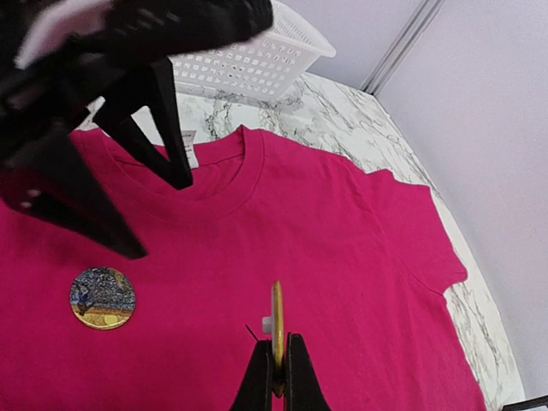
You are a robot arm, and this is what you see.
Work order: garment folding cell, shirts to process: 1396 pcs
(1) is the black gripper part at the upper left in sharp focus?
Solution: No, it's blurry, especially at the parts closest to the camera.
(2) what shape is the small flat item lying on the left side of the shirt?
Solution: It's round, like a disc.
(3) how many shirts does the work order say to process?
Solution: 1396 pcs
(4) Find the gripper-frame vertical offset from the pointing axis to the gold-edged disc at column 278, row 313. Reply in plain English.
Solution: Target offset 0.019 metres up.
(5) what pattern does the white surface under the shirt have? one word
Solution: Marbled
